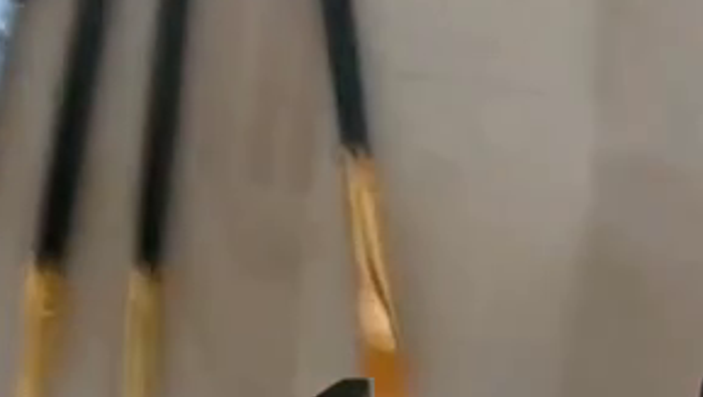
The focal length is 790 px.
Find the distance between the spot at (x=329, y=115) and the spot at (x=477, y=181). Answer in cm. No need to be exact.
About 3 centimetres.

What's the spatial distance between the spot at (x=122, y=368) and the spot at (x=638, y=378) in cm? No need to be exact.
About 9 centimetres.

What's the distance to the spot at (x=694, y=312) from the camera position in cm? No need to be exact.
About 13 centimetres.

